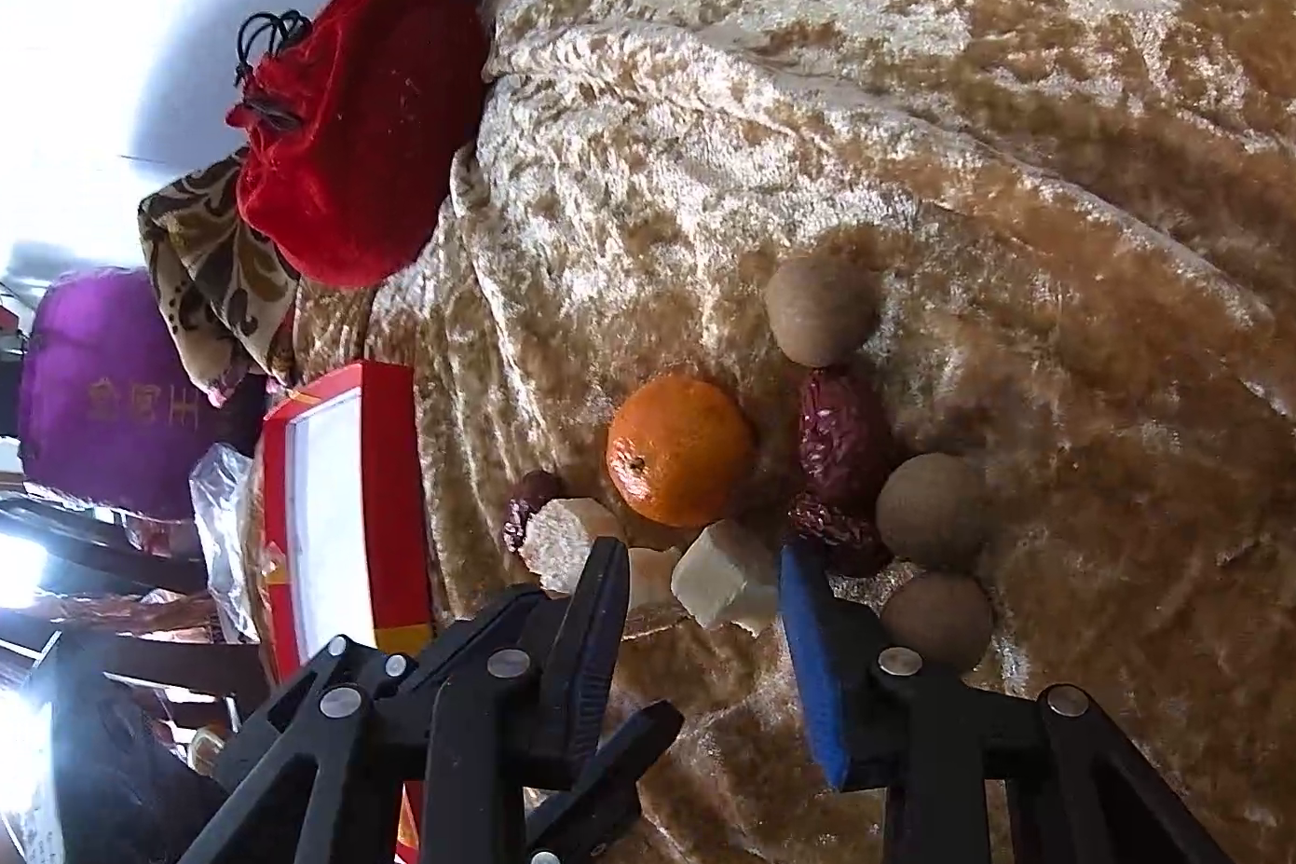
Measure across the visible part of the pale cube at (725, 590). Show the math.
Real span ≈ 2.3 cm
Edge pixels: (700, 623), (765, 542)
Span in pixels = √((765 − 700)² + (623 − 542)²) = 104 px
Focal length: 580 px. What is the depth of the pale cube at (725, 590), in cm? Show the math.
Distance from the camera = focal length × real span ÷ span in pixels = 580 × 2.3 ÷ 104 = 12.8 cm
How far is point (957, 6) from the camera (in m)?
0.096
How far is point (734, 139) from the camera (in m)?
0.135
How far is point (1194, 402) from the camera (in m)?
0.073
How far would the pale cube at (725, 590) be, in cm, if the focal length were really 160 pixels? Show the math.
Distance from the camera = focal length × real span ÷ span in pixels = 160 × 2.3 ÷ 104 = 3.5 cm
